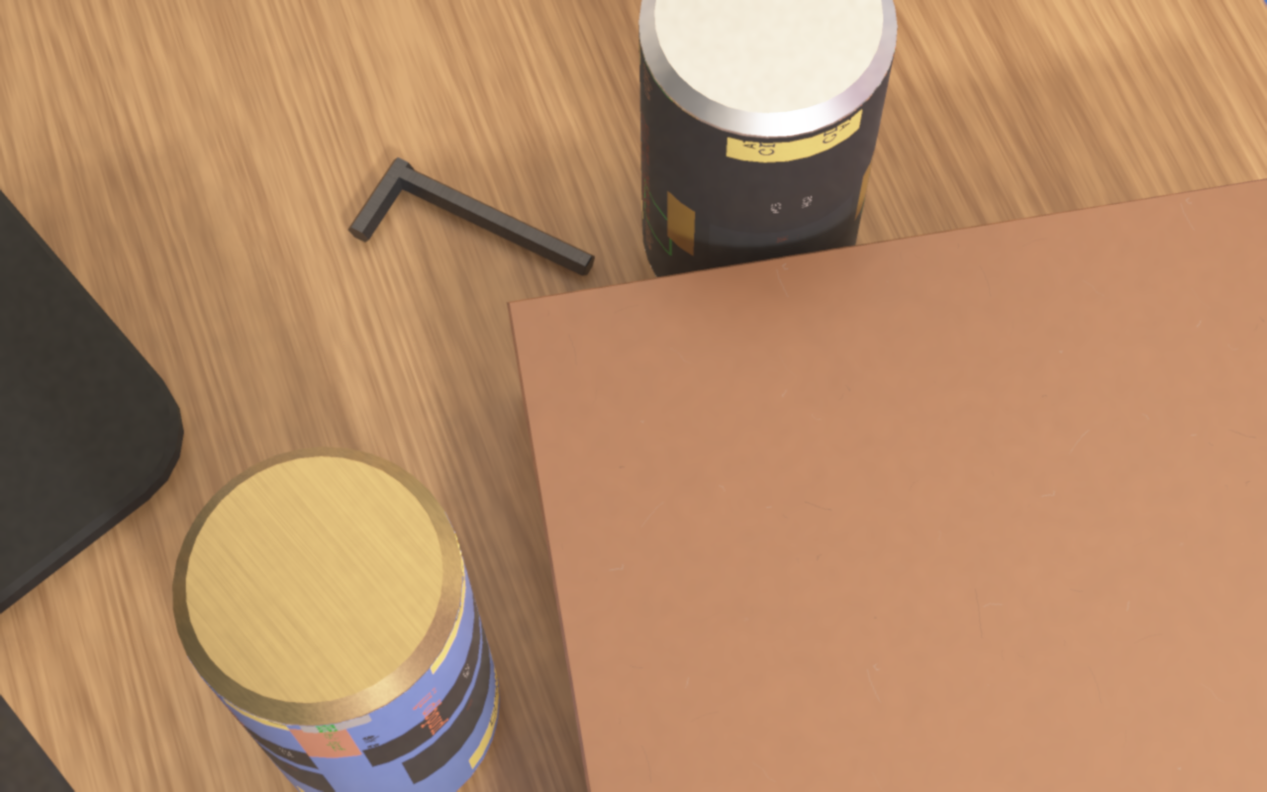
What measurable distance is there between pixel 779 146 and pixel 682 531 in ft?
0.333

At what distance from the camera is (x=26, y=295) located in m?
0.595

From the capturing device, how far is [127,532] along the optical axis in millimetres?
576

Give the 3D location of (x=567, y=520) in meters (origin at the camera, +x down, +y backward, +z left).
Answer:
(0.032, -0.509, 0.017)

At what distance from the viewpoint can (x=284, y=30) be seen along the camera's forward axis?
0.643m

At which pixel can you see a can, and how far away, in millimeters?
(340, 624), 438 millimeters

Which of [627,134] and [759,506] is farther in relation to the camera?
[627,134]

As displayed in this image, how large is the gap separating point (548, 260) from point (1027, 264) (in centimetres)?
15.3

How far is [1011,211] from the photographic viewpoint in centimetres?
61.4

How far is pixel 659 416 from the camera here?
0.520 metres

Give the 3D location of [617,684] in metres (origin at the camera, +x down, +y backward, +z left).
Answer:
(0.072, -0.492, 0.004)

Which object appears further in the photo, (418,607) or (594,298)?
(594,298)

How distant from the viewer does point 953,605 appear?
1.637ft

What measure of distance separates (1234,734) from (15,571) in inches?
13.22

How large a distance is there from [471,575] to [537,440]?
0.070 meters

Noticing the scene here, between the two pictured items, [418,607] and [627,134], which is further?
[627,134]

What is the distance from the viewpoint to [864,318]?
1.739 feet

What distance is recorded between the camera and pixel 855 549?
50.5 centimetres
